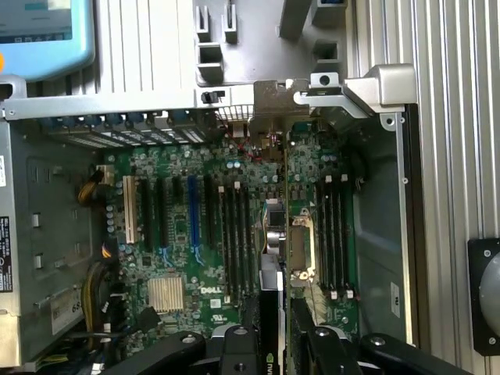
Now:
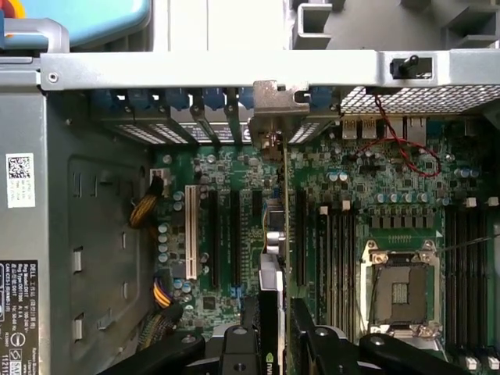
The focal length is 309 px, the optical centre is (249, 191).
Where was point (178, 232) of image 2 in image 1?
[121, 210]
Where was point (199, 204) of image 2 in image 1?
[135, 189]
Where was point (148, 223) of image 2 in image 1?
[99, 204]
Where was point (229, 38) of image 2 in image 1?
[155, 67]
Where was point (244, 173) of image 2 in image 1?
[167, 166]
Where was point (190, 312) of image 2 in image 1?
[133, 268]
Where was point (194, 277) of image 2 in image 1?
[132, 242]
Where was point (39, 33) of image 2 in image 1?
[7, 82]
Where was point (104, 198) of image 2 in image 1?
[56, 184]
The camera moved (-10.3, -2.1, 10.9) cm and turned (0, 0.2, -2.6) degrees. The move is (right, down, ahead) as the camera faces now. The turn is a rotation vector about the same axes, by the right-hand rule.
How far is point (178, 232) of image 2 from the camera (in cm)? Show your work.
In image 1: (121, 210)
Lens distortion: small
Without the rotation = (121, 210) rotated by (0, -0.2, 2.6) degrees = (119, 204)
Disparity in x = 119 − 178 = -59 px
Pixels from centre = 119 − 249 = -130 px
Depth = (focal length × move right − pixels from centre × move ahead) / disparity = (309 × (-10.3) − (-130) × 10.9) / (-59) = (-3182.7 − (-1417)) / (-59) = -1765.7 / (-59) = 29.9 cm
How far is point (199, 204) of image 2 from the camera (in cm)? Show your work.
In image 1: (135, 189)
Lens distortion: small
Without the rotation = (135, 189) rotated by (0, -0.2, 2.6) degrees = (134, 184)
Disparity in x = 134 − 199 = -65 px
Pixels from centre = 134 − 249 = -115 px
Depth = (focal length × move right − pixels from centre × move ahead) / disparity = (309 × (-10.3) − (-115) × 10.9) / (-65) = (-3182.7 − (-1253.5)) / (-65) = -1929.2 / (-65) = 29.7 cm
